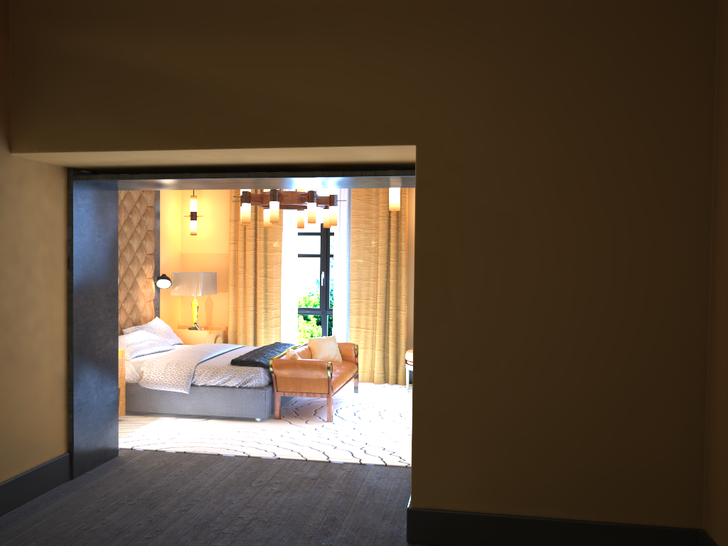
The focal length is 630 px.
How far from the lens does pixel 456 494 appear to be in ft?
11.4

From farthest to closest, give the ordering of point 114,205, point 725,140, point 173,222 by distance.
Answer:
1. point 173,222
2. point 114,205
3. point 725,140

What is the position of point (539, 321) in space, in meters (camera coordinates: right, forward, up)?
(0.94, 3.37, -0.19)

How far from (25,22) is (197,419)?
12.4 ft

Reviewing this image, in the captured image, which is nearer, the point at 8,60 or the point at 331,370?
the point at 8,60

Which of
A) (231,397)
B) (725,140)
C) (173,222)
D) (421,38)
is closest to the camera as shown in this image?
(725,140)

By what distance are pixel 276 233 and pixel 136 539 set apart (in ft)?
17.5

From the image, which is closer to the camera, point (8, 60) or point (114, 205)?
point (8, 60)

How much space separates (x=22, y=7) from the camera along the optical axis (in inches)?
150

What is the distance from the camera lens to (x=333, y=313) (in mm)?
8373

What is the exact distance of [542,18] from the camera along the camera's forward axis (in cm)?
332

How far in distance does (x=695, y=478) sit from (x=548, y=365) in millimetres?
930

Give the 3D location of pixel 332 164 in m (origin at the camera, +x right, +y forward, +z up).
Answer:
(-0.21, 4.13, 0.80)

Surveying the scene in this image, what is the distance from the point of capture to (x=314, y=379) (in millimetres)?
6161

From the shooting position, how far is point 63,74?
149 inches

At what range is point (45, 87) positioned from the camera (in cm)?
381

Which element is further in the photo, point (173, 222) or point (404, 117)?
point (173, 222)

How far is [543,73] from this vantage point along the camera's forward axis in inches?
131

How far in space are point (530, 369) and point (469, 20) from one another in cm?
190

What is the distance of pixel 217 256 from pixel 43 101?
4963 millimetres

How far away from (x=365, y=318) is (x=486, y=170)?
5025 mm

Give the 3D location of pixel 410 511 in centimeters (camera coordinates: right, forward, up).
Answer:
(26, 349, -125)

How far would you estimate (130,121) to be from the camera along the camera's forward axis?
12.2ft
